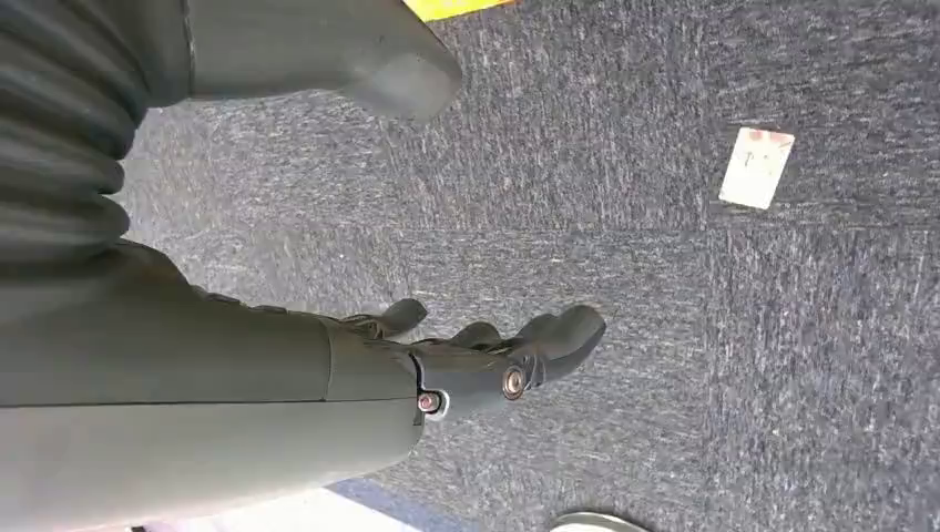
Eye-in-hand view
### The small white slip length? I need it in cm.
8.9 centimeters

